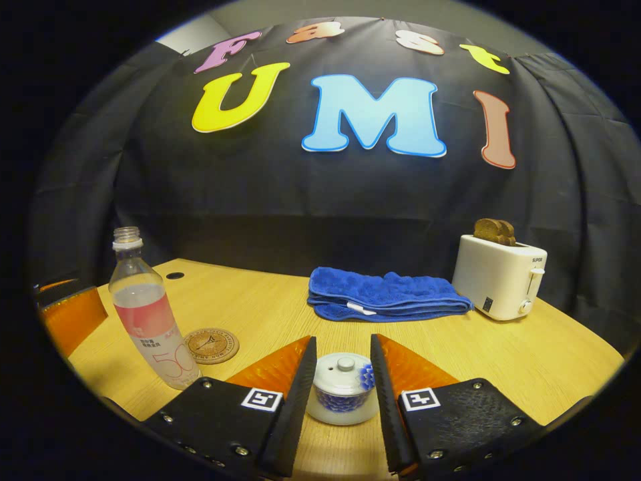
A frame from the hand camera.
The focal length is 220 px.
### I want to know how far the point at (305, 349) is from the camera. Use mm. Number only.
124

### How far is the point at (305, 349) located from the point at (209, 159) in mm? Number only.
666

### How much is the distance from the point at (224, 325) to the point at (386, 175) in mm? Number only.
522

